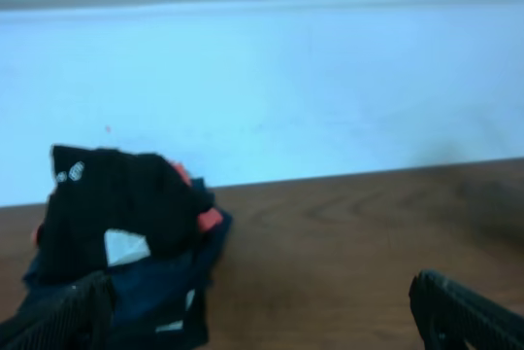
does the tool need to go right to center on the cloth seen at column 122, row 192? no
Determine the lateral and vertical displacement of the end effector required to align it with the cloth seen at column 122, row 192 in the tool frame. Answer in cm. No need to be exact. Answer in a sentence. To line the gripper up with the cloth seen at column 122, row 192 in its own frame, it should move 21 cm left and 15 cm down.
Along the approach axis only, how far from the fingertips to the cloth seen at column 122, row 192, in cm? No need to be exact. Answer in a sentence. To be level with the cloth seen at column 122, row 192, the gripper must still advance 33 cm.
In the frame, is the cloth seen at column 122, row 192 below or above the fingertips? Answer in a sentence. In the frame, the cloth seen at column 122, row 192 is above the fingertips.
